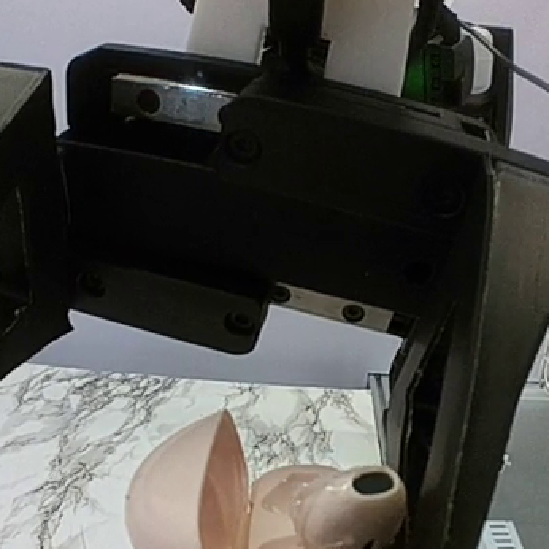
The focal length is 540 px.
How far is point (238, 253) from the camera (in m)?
0.127
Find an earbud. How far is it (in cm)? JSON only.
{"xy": [348, 514], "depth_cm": 7.8}
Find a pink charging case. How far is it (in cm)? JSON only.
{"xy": [214, 537], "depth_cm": 7.4}
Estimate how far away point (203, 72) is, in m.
0.111
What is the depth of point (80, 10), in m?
0.649
